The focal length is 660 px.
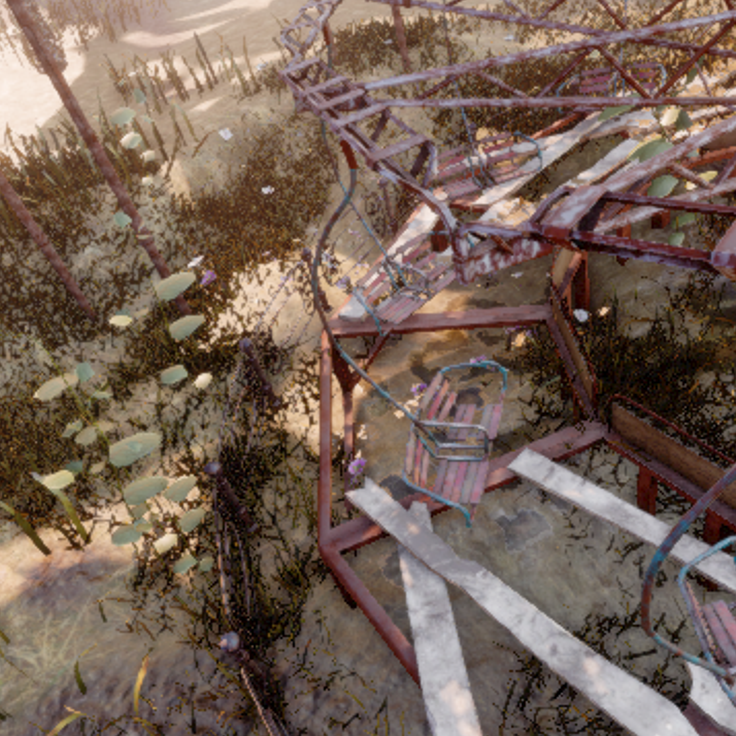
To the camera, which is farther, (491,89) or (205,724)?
(491,89)

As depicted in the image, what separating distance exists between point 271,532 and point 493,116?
7879 millimetres

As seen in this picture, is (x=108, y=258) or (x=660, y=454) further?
(x=108, y=258)

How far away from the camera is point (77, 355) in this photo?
35.1ft

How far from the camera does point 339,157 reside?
1337cm

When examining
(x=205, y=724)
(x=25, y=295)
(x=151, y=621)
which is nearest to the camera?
(x=205, y=724)

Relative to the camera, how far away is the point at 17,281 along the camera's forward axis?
1179cm

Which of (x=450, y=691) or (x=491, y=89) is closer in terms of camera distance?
(x=450, y=691)

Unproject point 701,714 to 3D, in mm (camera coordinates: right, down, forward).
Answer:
(2046, 2126, 3802)

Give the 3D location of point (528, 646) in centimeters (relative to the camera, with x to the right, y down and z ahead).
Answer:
(109, 190, 429)

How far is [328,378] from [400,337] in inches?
95.1

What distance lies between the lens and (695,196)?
321 cm

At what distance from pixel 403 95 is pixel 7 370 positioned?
8.80 metres

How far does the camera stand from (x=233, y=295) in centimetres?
1032

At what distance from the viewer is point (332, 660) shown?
5.55 m

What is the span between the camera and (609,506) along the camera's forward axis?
5.04m

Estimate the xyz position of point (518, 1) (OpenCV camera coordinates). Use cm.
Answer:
(376, -898, 1704)

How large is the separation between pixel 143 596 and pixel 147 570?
0.36 metres

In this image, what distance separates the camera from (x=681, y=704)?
481 cm

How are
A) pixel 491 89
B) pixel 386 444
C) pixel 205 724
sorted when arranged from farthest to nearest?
pixel 491 89 → pixel 386 444 → pixel 205 724

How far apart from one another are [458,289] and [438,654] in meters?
6.50

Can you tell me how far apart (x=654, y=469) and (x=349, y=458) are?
10.8 feet

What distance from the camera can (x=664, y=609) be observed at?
5562 mm
